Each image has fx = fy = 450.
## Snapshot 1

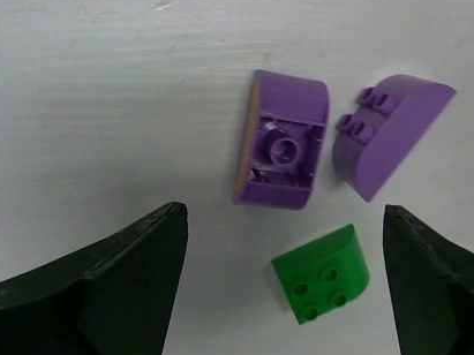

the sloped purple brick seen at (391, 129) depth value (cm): 19.7
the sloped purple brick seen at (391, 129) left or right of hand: right
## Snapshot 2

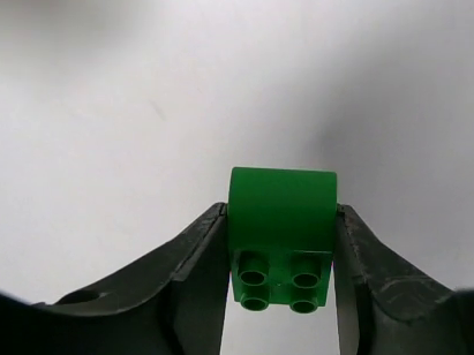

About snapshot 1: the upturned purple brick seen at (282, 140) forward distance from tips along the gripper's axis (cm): 5.0
